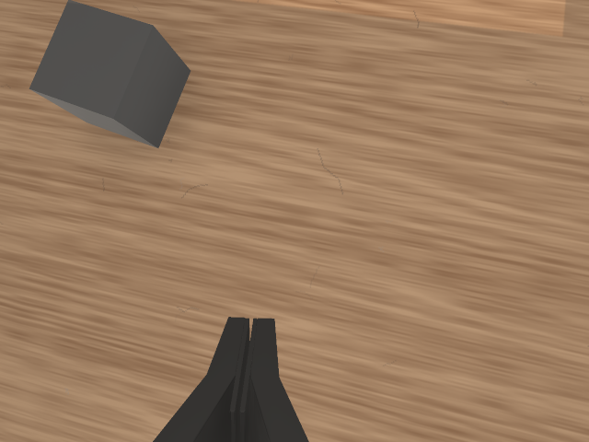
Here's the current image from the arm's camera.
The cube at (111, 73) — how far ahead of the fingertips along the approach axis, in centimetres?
14.0 cm

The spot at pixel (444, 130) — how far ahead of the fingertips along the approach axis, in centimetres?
15.0 cm

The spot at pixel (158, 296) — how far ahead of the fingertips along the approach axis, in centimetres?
11.9 cm

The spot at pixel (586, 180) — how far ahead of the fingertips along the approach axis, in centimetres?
12.5 cm

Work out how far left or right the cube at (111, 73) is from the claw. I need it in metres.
0.079 m to the left

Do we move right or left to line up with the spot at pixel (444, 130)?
right

